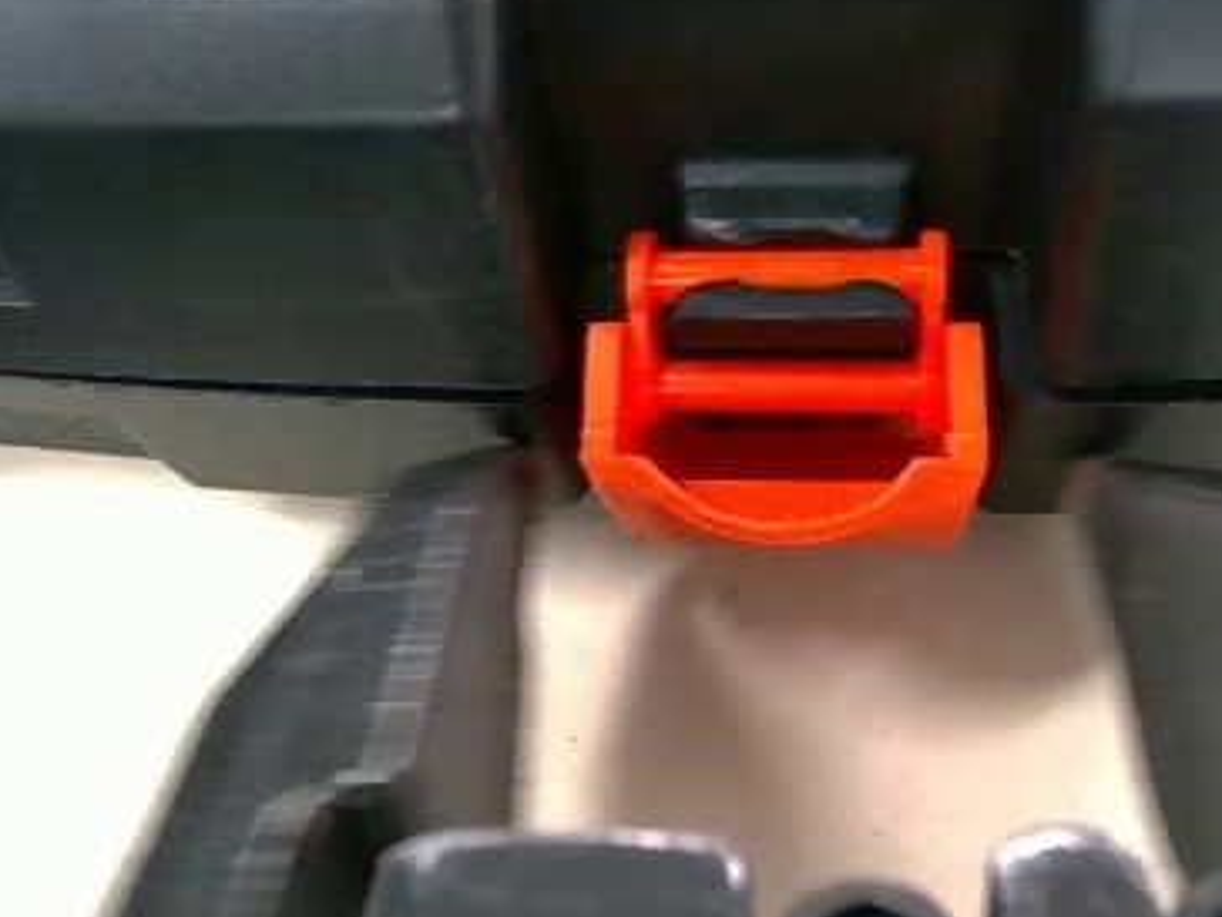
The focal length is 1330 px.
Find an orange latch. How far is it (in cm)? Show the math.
Pixel: (773, 377)
Edges: (582, 389), (988, 389)
Span in pixels = 988 − 582 = 406 px
Real span ≈ 2.7 cm
Depth = focal length × real span / span in pixels = 1330 × 2.7 / 406 = 8.8 cm
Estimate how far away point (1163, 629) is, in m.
0.089
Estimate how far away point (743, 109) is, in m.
0.084
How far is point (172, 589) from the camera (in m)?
0.128
